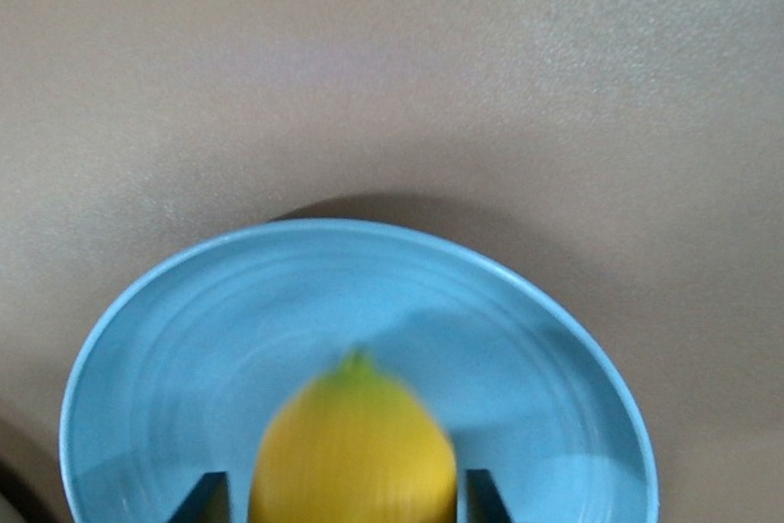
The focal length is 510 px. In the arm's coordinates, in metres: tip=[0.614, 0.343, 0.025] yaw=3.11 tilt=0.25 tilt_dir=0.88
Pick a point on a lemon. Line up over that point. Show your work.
Lemon: at (352, 497)
Going straight down, the gripper lands at: (348, 486)
Error right in the image ≈ 0.007 m
Error up in the image ≈ 0.018 m (as if seen from straight overhead; perspective puts the point's pixel below the landing spot)
Image right, in the arm's axes = (cos(yaw), sin(yaw)) = (cos(3.11), sin(3.11)) = (-1.000, 0.032)
Image up, in the arm's axes = (-sin(yaw), cos(yaw)) = (-0.032, -1.000)
Move = error right * image right + error up * image up = 0.007 * (-1.000, 0.032) + 0.018 * (-0.032, -1.000) = (-0.008, -0.018) m
Goal = tip + move = (0.614, 0.343) + (-0.008, -0.018) = (0.606, 0.325) m
Distance to move = sqrt((-0.008)^2 + (-0.018)^2) = 0.01970 m
Lined up before moving (within 0.02 m)? 0.01970 < 0.02, so yes
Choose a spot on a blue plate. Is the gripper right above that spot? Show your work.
Blue plate: at (220, 351)
Going straight down, the gripper lands at: (348, 486)
Error right in the image ≈ -0.052 m
Error up in the image ≈ 0.032 m
Image right, in the arm's axes = (cos(yaw), sin(yaw)) = (cos(3.11), sin(3.11)) = (-1.000, 0.032)
Image up, in the arm's axes = (-sin(yaw), cos(yaw)) = (-0.032, -1.000)
Move = error right * image right + error up * image up = -0.052 * (-1.000, 0.032) + 0.032 * (-0.032, -1.000) = (0.051, -0.034) m
Goal = tip + move = (0.614, 0.343) + (0.051, -0.034) = (0.665, 0.309) m
Distance to move = sqrt(0.051^2 + (-0.034)^2) = 0.061 m
Lined up (within 0.02 m)? 0.061 >= 0.02, so no
